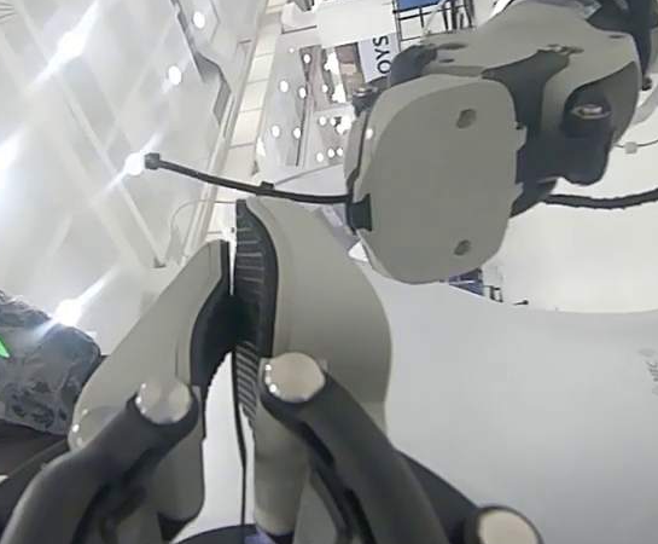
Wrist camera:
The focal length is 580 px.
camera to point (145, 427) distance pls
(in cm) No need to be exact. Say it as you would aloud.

eight centimetres

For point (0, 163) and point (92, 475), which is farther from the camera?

point (0, 163)

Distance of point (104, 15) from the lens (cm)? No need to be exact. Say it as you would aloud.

five hundred seventeen centimetres

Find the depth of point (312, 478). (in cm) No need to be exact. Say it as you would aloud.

eight centimetres

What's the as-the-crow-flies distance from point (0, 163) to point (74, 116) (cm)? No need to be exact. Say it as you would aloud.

ninety centimetres

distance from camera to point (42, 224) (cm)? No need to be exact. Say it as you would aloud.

four hundred forty-three centimetres

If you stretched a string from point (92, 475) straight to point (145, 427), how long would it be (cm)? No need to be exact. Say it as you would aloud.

one centimetre

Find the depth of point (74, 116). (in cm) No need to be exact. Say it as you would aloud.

four hundred seventy-five centimetres

